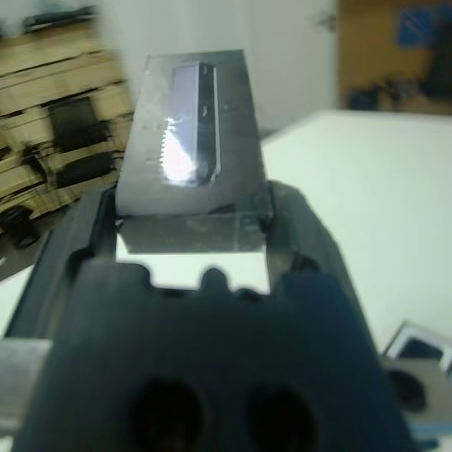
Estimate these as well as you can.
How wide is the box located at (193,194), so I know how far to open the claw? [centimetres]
5.2 cm
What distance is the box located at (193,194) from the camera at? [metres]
0.100 m
